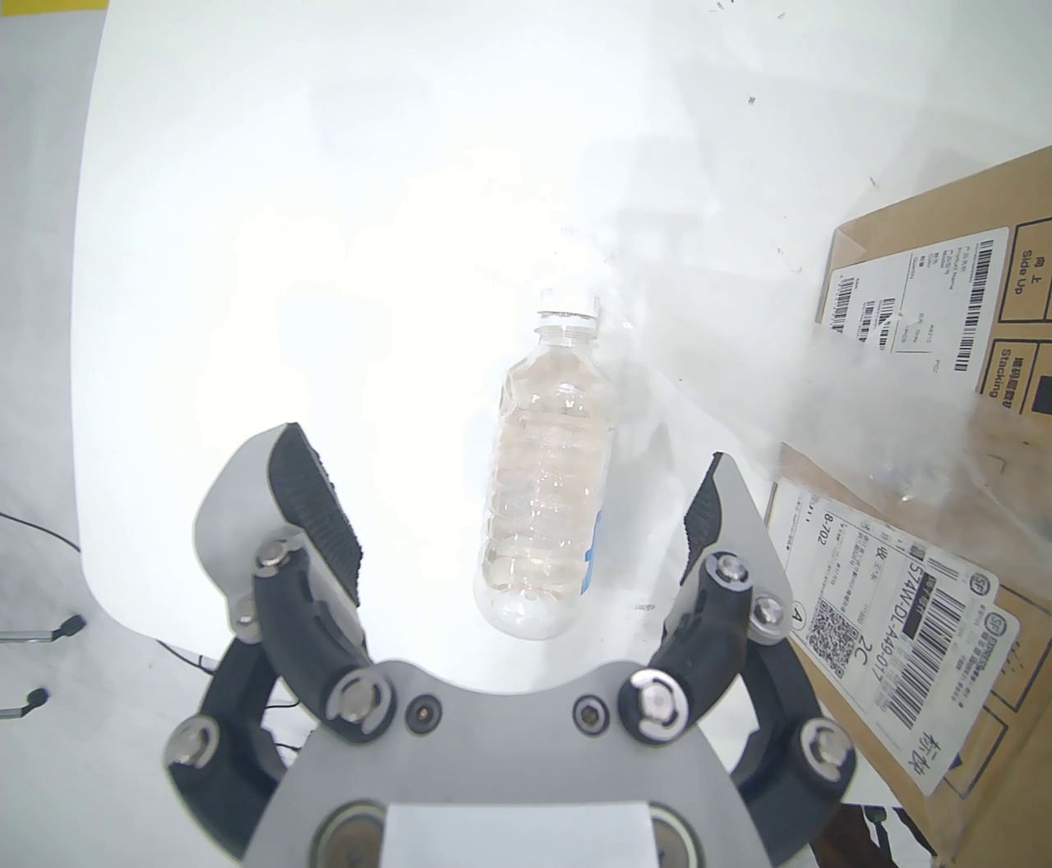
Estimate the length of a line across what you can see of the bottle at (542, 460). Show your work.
Physical span ≈ 5.6 cm
Edges: (494, 454), (606, 469)
Span in the image = sqrt((606 - 494)^2 + (469 - 454)^2) = 113 px
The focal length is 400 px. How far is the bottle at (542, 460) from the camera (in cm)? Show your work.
Distance from the camera = focal length * physical span / span in the image = 400 * 5.6 / 113 = 19.8 cm
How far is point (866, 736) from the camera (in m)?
0.147
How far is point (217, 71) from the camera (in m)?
0.207
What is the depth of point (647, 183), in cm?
21.0
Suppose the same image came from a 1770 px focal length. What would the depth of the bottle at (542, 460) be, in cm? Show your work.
Distance from the camera = focal length * physical span / span in the image = 1770 * 5.6 / 113 = 87.7 cm
